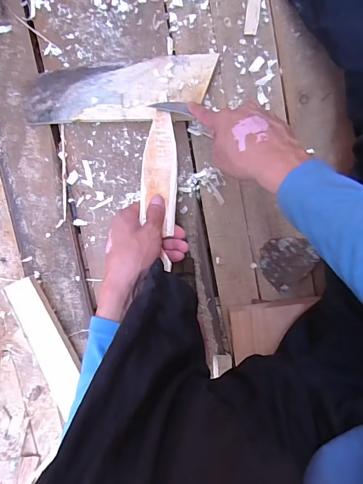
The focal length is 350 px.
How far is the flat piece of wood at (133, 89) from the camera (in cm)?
51.4
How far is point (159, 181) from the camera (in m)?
0.467
